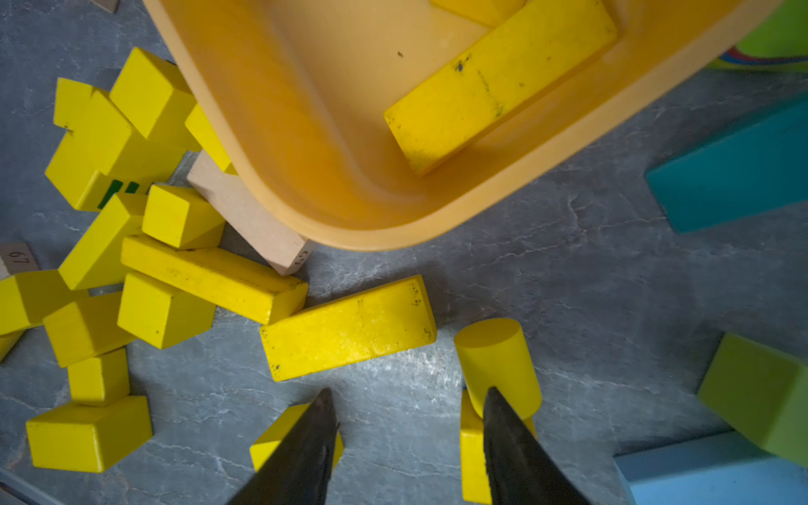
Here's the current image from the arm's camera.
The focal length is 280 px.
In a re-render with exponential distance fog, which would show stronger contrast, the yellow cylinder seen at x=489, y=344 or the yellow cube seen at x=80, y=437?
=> The yellow cylinder
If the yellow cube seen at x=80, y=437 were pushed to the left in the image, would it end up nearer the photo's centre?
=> No
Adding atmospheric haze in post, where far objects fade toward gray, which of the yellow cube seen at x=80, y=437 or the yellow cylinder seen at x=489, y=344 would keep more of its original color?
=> The yellow cylinder
